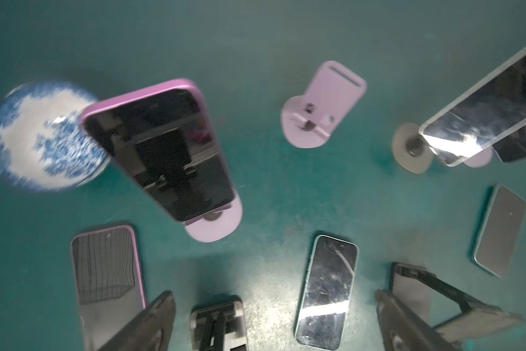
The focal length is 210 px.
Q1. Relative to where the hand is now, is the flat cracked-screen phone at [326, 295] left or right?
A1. Hmm, right.

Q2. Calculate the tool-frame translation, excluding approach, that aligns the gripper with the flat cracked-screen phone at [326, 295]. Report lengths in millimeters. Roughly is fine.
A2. The sideways and vertical offset from the gripper's axis to the flat cracked-screen phone at [326, 295] is 76 millimetres right and 190 millimetres down.

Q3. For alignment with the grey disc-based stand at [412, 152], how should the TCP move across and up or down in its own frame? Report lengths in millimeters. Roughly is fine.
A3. In the tool frame, pointing the fingers straight at the grey disc-based stand at [412, 152] calls for a shift of 240 millimetres right and 32 millimetres down.

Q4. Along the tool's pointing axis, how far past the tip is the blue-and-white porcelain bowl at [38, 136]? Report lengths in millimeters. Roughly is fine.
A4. I'd say 193 millimetres.

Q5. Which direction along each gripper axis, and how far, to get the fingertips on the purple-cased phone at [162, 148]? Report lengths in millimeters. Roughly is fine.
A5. The hand-frame displacement from the fingertips to the purple-cased phone at [162, 148] is 82 millimetres left, 40 millimetres up and 88 millimetres forward.

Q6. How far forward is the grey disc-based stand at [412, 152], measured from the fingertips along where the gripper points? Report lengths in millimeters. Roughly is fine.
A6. The grey disc-based stand at [412, 152]: 293 millimetres.

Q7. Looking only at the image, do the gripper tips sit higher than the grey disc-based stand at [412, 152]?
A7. No.

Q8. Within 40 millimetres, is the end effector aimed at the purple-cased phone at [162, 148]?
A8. no

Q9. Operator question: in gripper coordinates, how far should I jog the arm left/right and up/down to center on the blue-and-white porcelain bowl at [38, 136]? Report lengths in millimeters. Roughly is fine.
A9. Move the gripper 286 millimetres left and 21 millimetres up.

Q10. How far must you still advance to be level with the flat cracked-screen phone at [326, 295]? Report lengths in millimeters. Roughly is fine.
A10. Approximately 150 millimetres.

